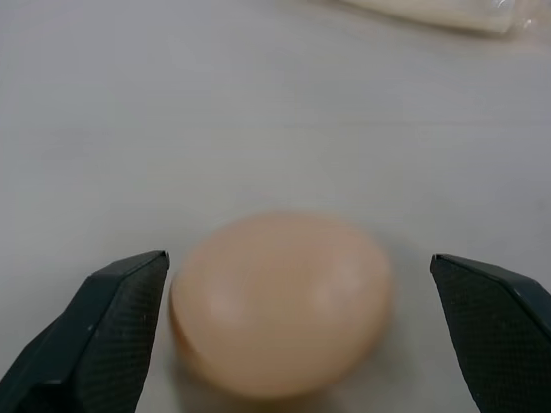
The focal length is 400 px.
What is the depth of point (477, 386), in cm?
7.9
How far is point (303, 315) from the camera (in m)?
0.083
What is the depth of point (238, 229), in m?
0.100
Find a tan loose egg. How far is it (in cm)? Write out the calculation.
Pixel: (280, 299)
Edge pixels: (170, 306), (390, 306)
Apparent size = 390 − 170 = 220 px
Real size ≈ 5.1 cm
Depth = focal length × real size ÷ apparent size = 400 × 5.1 ÷ 220 = 9.3 cm
